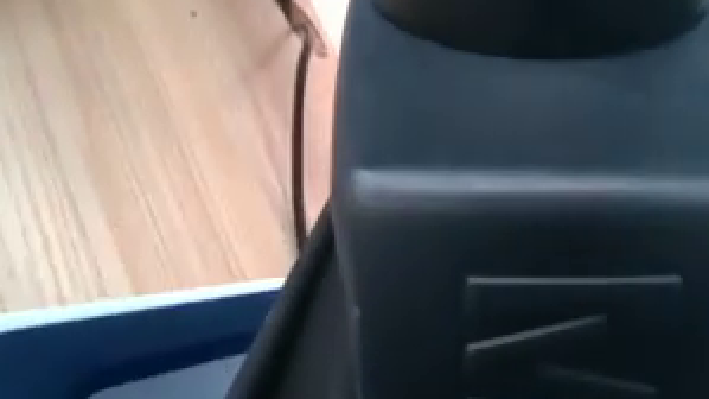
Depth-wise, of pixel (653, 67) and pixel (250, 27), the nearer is pixel (653, 67).
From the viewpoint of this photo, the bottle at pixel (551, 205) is 5.2 centimetres away.
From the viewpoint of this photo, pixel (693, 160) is 5.2 centimetres away.
